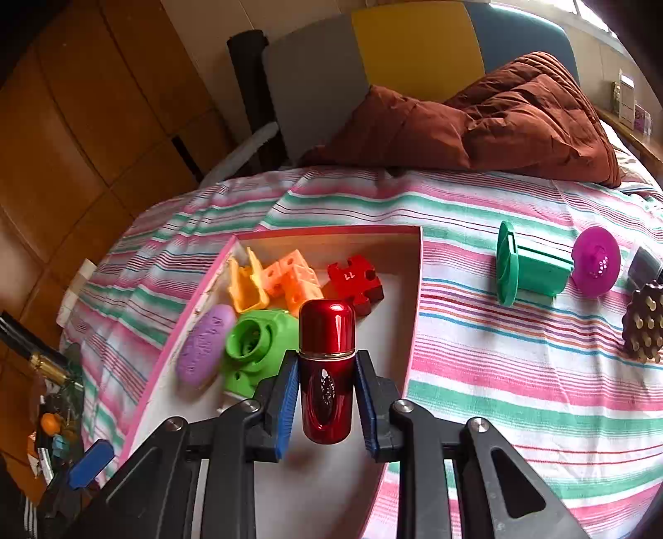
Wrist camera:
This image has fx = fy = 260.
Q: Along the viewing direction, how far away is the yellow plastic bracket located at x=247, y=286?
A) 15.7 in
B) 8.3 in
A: B
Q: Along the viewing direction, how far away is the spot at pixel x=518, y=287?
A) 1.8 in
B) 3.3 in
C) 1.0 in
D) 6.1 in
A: D
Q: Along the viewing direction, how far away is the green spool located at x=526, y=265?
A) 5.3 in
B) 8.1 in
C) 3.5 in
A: A
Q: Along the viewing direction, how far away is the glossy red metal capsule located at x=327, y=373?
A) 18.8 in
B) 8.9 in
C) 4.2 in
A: C
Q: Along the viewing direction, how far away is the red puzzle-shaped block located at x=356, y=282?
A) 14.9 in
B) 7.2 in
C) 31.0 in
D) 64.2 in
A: B
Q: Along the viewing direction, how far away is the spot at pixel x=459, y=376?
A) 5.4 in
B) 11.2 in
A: A
